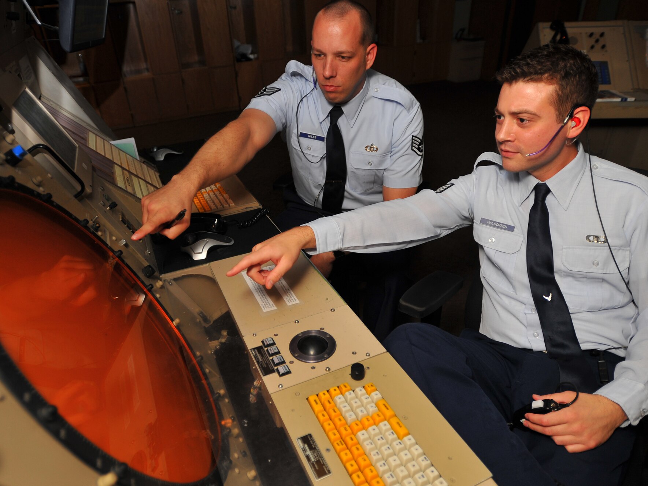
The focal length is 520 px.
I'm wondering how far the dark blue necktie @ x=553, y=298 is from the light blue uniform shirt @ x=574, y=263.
3.2 inches

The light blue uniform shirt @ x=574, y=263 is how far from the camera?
40.1 inches

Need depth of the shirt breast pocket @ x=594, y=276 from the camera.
39.9 inches

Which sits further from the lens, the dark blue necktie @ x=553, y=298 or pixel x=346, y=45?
pixel x=346, y=45

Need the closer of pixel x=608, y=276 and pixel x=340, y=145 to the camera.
pixel x=608, y=276

